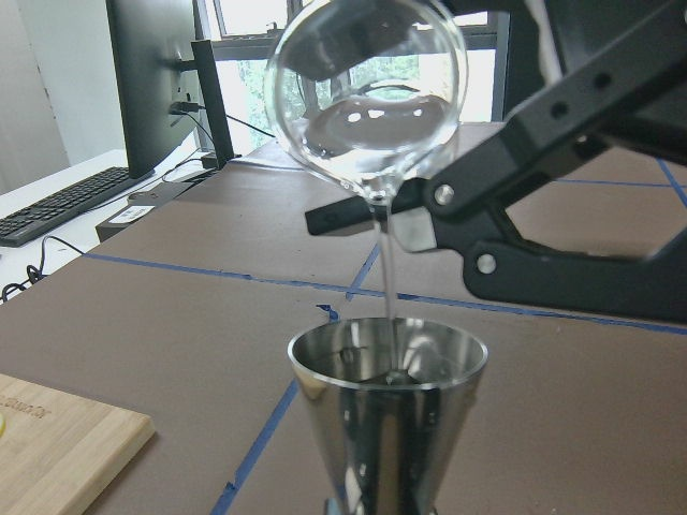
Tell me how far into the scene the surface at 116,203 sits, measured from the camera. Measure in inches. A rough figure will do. 46in
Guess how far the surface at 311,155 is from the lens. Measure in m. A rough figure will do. 0.15m
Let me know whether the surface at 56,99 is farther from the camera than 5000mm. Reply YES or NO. NO
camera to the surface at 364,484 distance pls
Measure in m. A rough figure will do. 0.16m
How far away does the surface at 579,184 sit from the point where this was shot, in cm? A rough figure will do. 81cm
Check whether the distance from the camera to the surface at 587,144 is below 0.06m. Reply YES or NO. NO
